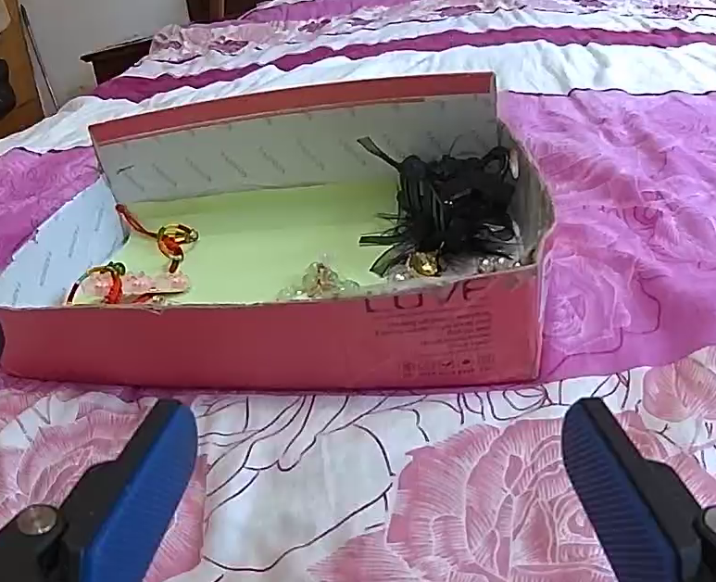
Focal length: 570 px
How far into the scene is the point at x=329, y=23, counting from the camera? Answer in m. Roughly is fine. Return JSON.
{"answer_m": 1.3}

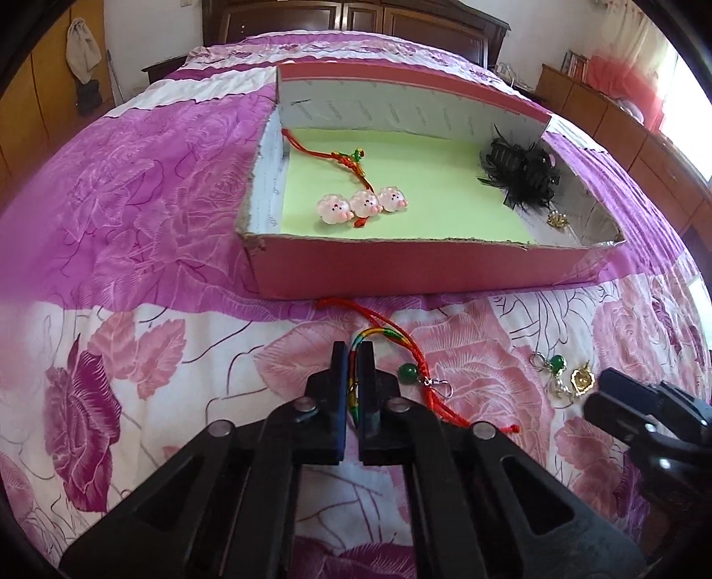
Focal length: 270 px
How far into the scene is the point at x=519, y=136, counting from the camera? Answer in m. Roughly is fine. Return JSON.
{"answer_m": 0.2}

